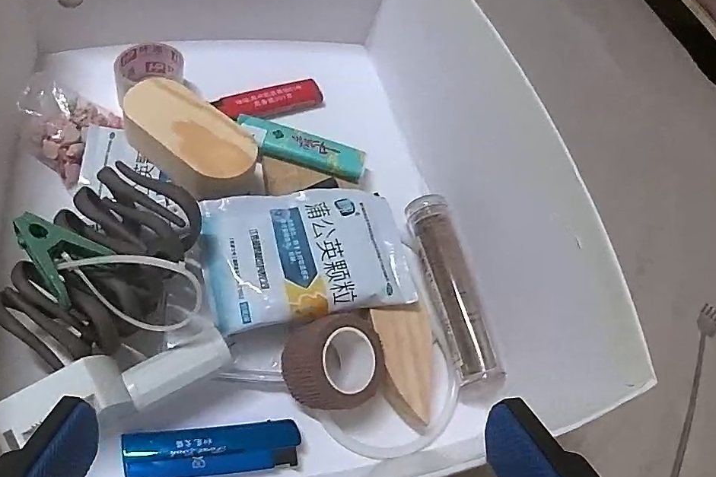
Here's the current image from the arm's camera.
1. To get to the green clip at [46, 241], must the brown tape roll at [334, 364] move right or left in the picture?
Left.
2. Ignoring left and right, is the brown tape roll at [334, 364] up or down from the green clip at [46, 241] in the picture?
Down.
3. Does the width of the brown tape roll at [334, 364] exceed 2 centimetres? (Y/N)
Y.
